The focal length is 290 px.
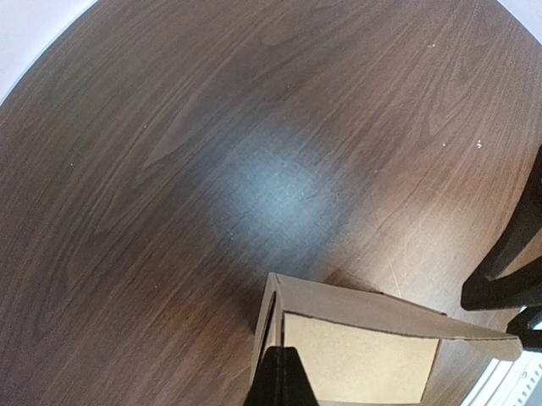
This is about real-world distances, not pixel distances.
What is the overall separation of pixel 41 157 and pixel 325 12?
36.4 centimetres

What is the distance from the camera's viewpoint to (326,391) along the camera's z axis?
0.215 meters

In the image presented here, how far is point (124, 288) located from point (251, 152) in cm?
17.0

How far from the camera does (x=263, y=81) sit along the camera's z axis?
0.849 feet

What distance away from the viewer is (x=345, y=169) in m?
0.253

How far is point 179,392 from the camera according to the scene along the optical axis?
8.45 inches

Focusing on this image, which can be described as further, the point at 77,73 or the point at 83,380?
the point at 77,73

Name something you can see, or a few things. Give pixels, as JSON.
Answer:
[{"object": "box", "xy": [364, 351]}]

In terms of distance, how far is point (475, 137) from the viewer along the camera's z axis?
10.63 inches

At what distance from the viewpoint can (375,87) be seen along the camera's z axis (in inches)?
10.51

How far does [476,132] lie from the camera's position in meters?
0.271

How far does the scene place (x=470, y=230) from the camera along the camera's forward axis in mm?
256

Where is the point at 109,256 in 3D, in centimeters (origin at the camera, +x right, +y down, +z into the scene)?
(-15.5, 4.1, 22.9)

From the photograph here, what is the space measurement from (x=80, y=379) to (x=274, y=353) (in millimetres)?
267

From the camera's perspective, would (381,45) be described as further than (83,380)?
Yes

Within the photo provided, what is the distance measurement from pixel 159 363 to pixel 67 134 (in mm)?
251

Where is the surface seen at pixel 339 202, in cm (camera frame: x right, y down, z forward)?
(5.4, -0.8, 24.8)
